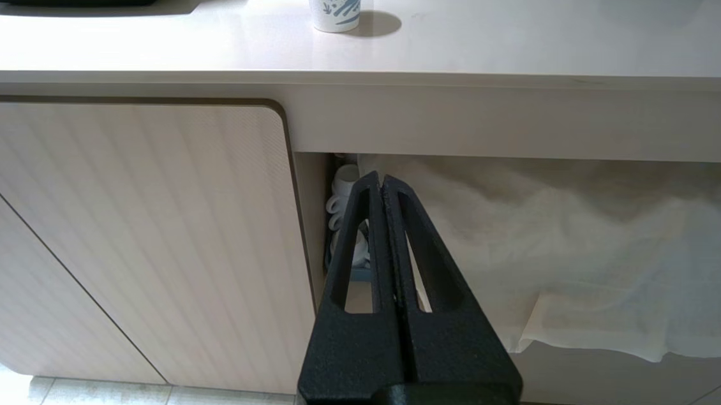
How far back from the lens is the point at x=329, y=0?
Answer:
43.5 centimeters
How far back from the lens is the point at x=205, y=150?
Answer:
47.1 centimeters
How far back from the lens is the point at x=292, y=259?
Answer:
61.0 centimeters
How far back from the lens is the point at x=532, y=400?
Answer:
98.5 centimeters
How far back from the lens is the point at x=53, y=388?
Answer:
106.9 centimeters
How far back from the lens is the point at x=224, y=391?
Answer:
105.8 centimeters
